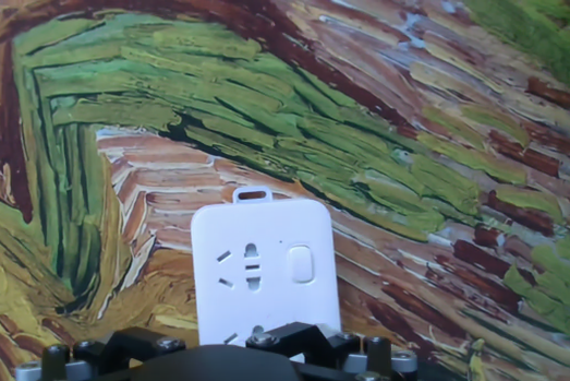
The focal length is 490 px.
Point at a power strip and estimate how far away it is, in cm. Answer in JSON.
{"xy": [266, 278], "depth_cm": 24.8}
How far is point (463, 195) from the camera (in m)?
0.286
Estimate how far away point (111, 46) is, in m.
0.272
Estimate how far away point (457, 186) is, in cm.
28.6
